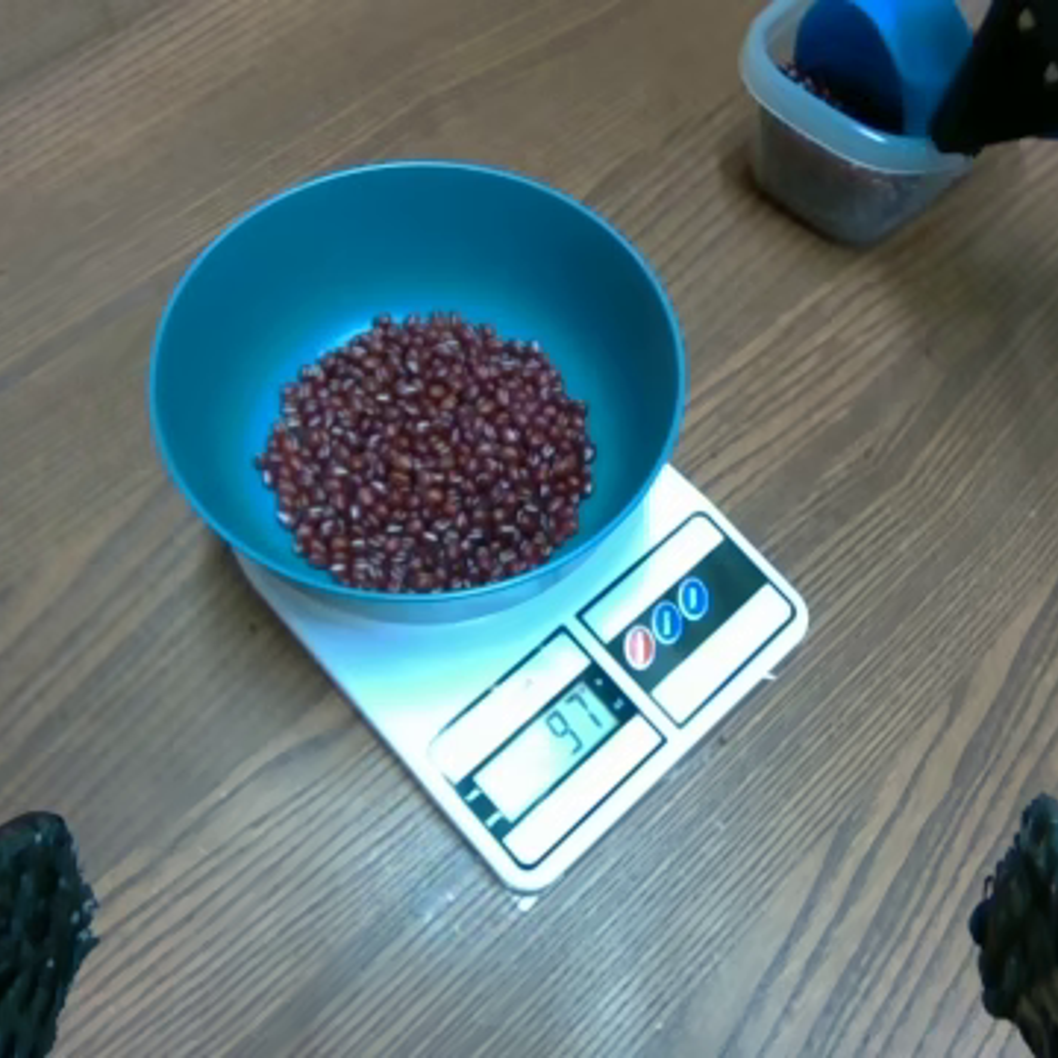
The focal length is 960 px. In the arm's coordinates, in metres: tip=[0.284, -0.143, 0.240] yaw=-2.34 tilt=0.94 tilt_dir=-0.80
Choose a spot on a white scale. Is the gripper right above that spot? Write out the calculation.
White scale: at (539, 703)
Where the gripper would land: (510, 985)
Error right in the picture ~ 0.006 m
Error up in the picture ~ 0.090 m
Picture right, in the arm's axes = (cos(yaw), sin(yaw)) = (cos(-2.34), sin(-2.34)) = (-0.696, -0.718)
Picture up, in the arm's axes = (-sin(yaw), cos(yaw)) = (0.718, -0.696)
Move = error right * picture right + error up * picture up = 0.006 * (-0.696, -0.718) + 0.090 * (0.718, -0.696) = (0.060, -0.067) m
New position = tip + move = (0.284, -0.143) + (0.060, -0.067) = (0.344, -0.210) m
Length of the move = sqrt(0.060**2 + (-0.067)**2) = 0.090 m
Lined up (within 0.02 m)? 0.090 >= 0.02, so no
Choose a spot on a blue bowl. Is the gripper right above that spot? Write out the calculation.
Blue bowl: at (409, 236)
Where the gripper would land: (510, 985)
Error right in the picture ~ -0.048 m
Error up in the picture ~ 0.249 m
Picture right, in the arm's axes = (cos(yaw), sin(yaw)) = (cos(-2.34), sin(-2.34)) = (-0.696, -0.718)
Picture up, in the arm's axes = (-sin(yaw), cos(yaw)) = (0.718, -0.696)
Move = error right * picture right + error up * picture up = -0.048 * (-0.696, -0.718) + 0.249 * (0.718, -0.696) = (0.212, -0.139) m
New position = tip + move = (0.284, -0.143) + (0.212, -0.139) = (0.496, -0.282) m
Length of the move = sqrt(0.212**2 + (-0.139)**2) = 0.254 m
Lined up (within 0.02 m)? 0.254 >= 0.02, so no
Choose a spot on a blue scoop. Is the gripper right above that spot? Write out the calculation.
Blue scoop: at (880, 48)
Where the gripper would land: (510, 985)
Error right in the picture ~ 0.144 m
Error up in the picture ~ 0.359 m
Picture right, in the arm's axes = (cos(yaw), sin(yaw)) = (cos(-2.34), sin(-2.34)) = (-0.696, -0.718)
Picture up, in the arm's axes = (-sin(yaw), cos(yaw)) = (0.718, -0.696)
Move = error right * picture right + error up * picture up = 0.144 * (-0.696, -0.718) + 0.359 * (0.718, -0.696) = (0.158, -0.353) m
New position = tip + move = (0.284, -0.143) + (0.158, -0.353) = (0.442, -0.496) m
Length of the move = sqrt(0.158**2 + (-0.353)**2) = 0.387 m
Lined up (within 0.02 m)? 0.387 >= 0.02, so no
